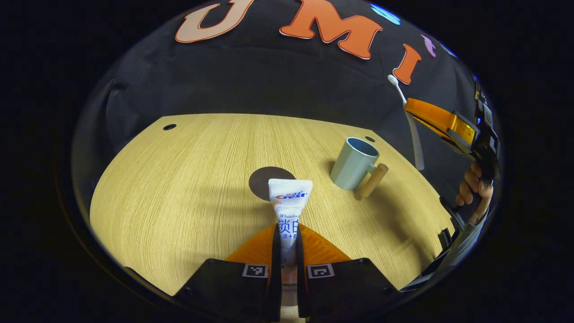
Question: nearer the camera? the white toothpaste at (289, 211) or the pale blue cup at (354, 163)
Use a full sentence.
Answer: Between the white toothpaste at (289, 211) and the pale blue cup at (354, 163), the lens is nearest to the white toothpaste.

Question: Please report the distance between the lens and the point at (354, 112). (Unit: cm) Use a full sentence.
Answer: In this image, the depth of the point at (354, 112) is roughly 62.5 cm.

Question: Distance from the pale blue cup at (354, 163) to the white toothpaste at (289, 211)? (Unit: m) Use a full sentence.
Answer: The segment joining the white toothpaste at (289, 211) and the pale blue cup at (354, 163) has a length of 0.199 m.

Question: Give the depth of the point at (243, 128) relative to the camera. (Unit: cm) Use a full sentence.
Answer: The point at (243, 128) is at a depth of 44.0 cm.

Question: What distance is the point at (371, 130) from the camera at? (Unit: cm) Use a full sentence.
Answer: The distance between the lens and the point at (371, 130) is 73.8 cm.

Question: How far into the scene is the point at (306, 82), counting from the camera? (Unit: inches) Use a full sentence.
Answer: The camera is separated from the point at (306, 82) by 18.6 in.

